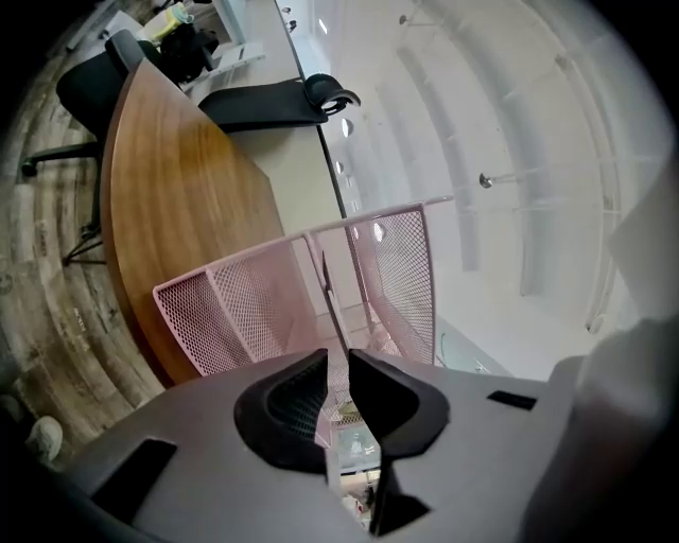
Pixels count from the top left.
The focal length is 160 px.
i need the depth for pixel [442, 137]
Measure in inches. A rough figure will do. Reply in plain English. The camera sees pixel [442, 137] at a depth of 91 in.
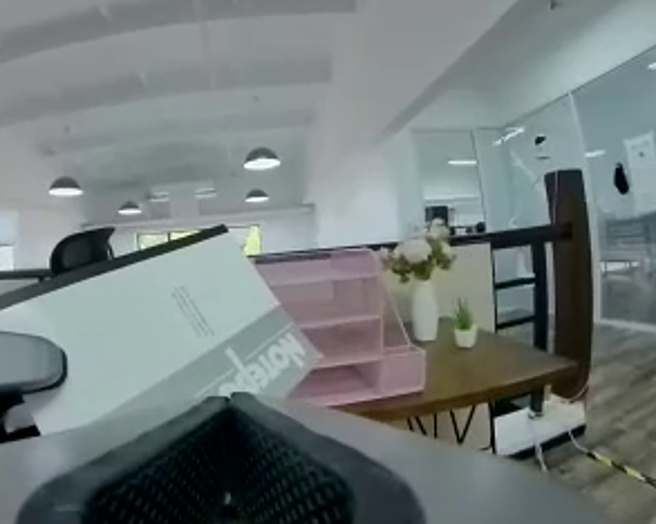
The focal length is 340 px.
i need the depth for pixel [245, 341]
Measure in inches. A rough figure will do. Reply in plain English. The camera sees pixel [245, 341] at a depth of 9 in.
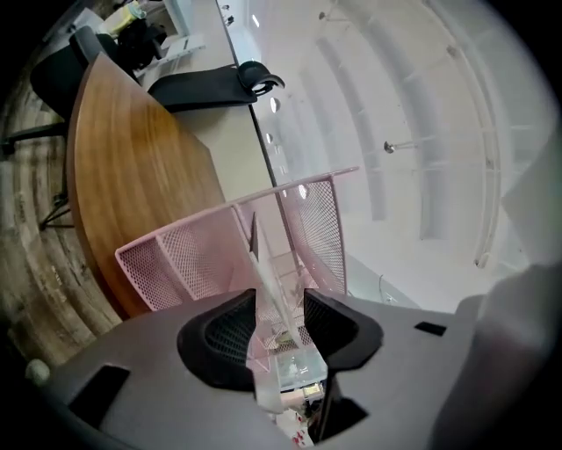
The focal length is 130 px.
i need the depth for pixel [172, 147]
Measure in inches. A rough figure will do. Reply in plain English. The camera sees pixel [172, 147] at a depth of 10 in.
